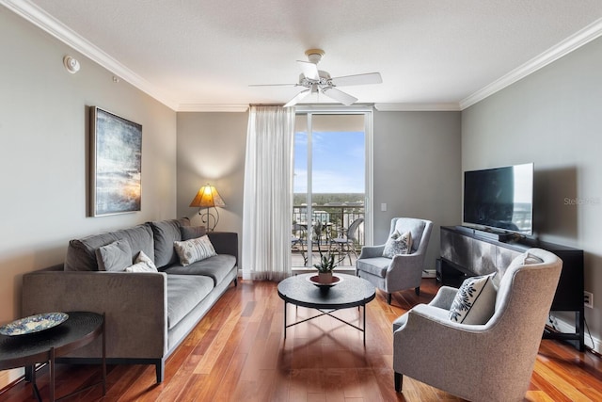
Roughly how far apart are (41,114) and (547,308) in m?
3.62

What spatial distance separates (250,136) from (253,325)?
2736 millimetres

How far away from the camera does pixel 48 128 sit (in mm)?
2369

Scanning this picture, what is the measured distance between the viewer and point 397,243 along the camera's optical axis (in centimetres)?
390

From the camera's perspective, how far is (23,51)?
2.17 metres

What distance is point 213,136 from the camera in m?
4.66

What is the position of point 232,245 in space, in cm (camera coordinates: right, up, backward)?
(-94, -61, -412)

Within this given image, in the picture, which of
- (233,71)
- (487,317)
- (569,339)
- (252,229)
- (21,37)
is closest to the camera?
(487,317)

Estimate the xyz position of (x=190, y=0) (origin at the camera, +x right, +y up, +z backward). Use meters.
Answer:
(-0.78, 1.41, -2.11)

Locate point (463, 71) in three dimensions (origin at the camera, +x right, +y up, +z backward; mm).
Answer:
(1796, 1437, -3326)

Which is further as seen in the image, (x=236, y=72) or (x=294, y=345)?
(x=236, y=72)

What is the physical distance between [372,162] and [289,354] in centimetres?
314

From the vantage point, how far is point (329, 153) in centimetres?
484

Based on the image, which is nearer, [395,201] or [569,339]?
[569,339]

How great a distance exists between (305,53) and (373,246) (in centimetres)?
286

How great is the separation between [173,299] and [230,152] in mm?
2740

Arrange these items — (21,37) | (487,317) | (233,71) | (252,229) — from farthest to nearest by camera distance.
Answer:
(252,229) > (233,71) > (21,37) > (487,317)

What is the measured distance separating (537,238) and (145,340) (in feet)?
12.1

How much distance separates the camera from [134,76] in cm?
345

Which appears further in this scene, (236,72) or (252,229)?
(252,229)

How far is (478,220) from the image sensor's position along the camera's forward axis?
3.64m

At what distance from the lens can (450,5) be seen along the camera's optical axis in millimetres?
2148

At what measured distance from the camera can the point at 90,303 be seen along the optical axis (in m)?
2.11
